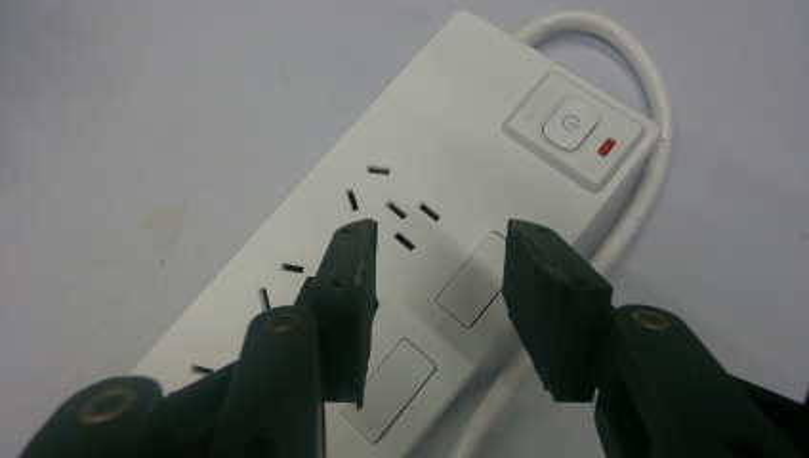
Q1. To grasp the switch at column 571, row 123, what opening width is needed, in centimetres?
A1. 1.2 cm

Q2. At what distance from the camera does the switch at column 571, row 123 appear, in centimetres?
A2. 13.6 cm

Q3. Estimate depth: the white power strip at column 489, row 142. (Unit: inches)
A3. 5.6 in

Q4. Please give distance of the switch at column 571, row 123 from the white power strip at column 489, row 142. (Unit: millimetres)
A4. 27 mm

